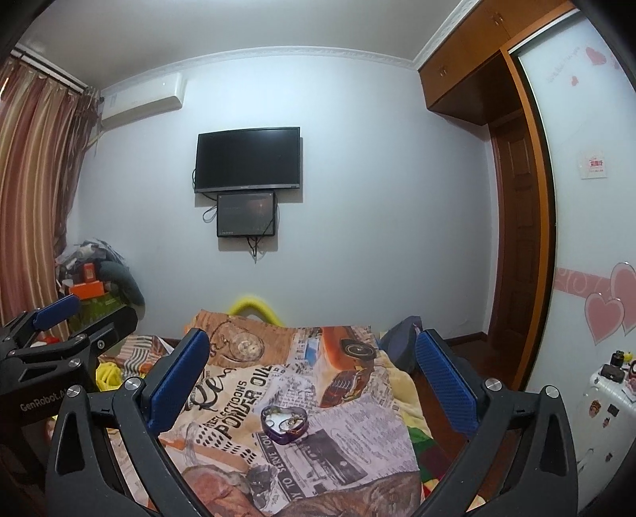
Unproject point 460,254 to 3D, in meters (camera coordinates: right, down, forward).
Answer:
(1.244, -0.071, 1.769)

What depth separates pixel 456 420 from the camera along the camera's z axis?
7.0 centimetres

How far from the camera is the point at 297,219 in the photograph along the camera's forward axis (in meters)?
1.643

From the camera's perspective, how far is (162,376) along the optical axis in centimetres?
7.6

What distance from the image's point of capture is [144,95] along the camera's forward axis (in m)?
1.277

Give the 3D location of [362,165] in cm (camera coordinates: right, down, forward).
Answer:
(37.1, -69.5, 162.8)

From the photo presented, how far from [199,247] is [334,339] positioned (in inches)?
46.11

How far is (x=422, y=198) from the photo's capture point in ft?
5.537

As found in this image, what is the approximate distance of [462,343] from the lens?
73.77 inches

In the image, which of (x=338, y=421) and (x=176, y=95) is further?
(x=176, y=95)

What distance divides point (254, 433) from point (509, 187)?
2.307m

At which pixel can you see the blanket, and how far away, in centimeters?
(301, 397), 54.7 centimeters

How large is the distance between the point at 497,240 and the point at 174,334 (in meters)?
2.831

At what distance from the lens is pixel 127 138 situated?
144.7 centimetres

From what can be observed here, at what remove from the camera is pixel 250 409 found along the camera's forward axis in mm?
490

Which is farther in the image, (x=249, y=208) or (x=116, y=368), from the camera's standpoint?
(x=249, y=208)

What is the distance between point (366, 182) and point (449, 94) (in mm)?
991

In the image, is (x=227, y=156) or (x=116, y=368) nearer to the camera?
(x=116, y=368)
